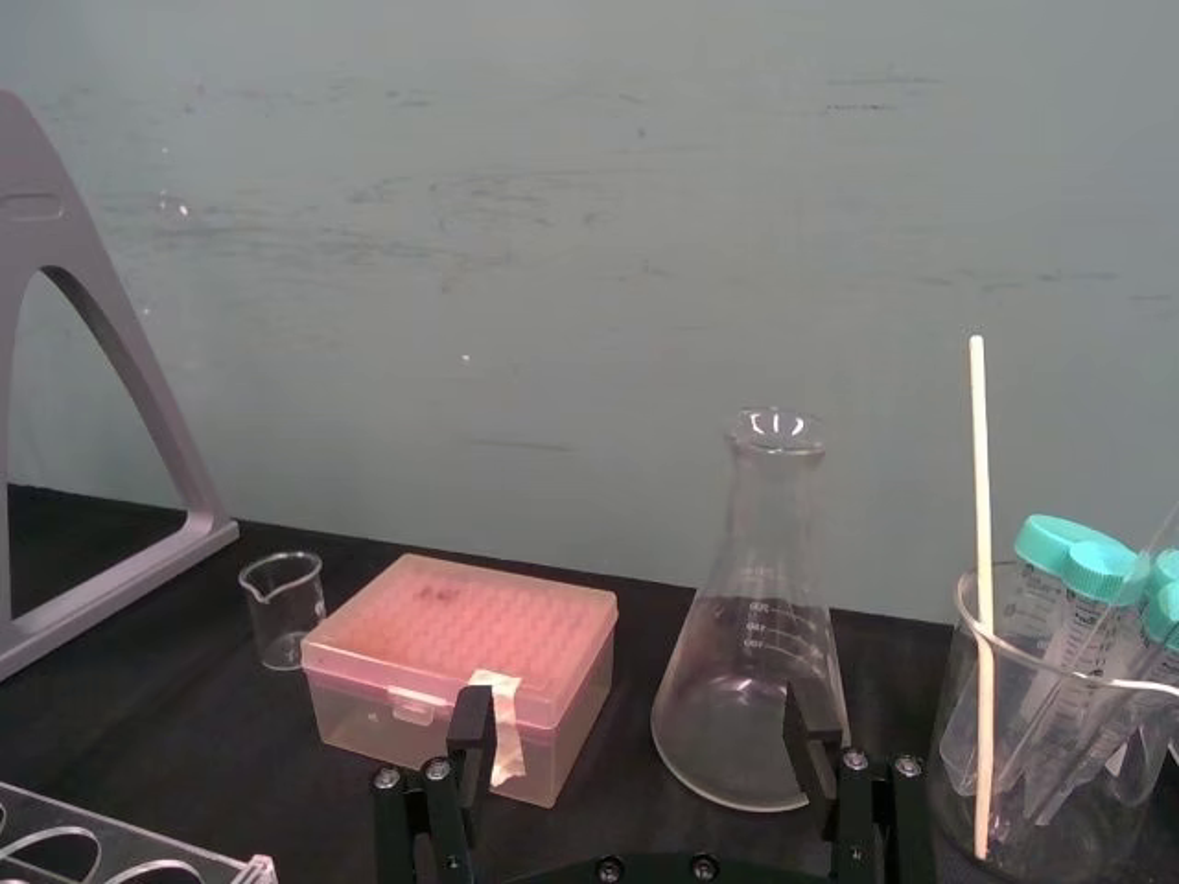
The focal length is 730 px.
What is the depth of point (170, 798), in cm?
29.4
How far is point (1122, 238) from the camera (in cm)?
52.4
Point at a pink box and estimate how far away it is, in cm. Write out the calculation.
Pixel: (391, 662)
Edge pixels: (319, 625), (601, 706)
Apparent size = sqrt((601 - 319)^2 + (706 - 625)^2) = 293 px
Real size: about 12.7 cm
Distance = focal length * real size / apparent size = 730 * 12.7 / 293 = 31.6 cm
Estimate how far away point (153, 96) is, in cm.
71.2
